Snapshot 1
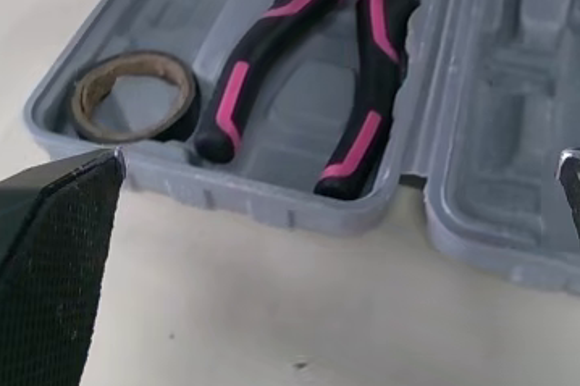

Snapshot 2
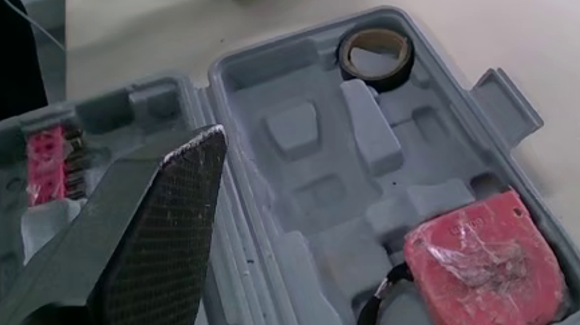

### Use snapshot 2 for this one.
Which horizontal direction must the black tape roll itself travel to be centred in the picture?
left

